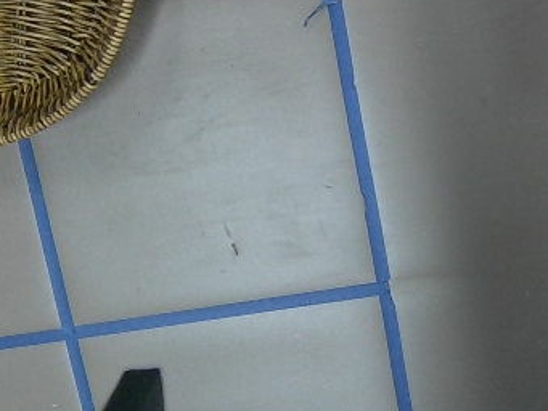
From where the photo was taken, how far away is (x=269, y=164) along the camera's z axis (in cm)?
52.4

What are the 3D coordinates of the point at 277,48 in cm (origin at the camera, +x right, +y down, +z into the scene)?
(0.2, -10.6, 50.1)

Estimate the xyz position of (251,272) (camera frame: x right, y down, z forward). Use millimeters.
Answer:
(-16, 48, 547)

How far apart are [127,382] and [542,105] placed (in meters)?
0.404

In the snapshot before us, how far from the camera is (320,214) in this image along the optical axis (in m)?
0.528

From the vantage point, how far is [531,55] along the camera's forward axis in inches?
18.70

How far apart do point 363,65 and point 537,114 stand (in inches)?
4.72

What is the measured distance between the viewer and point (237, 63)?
50.8cm

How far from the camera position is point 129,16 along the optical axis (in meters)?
0.468

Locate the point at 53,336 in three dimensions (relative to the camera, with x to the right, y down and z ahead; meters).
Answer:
(-0.165, 0.098, 0.587)

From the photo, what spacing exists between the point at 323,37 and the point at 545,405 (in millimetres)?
306

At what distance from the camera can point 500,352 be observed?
53.4cm

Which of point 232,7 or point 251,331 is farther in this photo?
point 251,331

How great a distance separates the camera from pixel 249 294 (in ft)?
1.812

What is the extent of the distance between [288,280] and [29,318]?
0.200 meters

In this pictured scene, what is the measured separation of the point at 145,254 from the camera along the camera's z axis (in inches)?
21.92

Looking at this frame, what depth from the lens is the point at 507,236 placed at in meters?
0.511

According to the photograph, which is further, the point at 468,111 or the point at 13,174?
the point at 13,174

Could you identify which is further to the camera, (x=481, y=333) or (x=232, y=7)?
(x=481, y=333)

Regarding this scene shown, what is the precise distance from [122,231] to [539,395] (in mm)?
322

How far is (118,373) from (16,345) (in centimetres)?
8.0
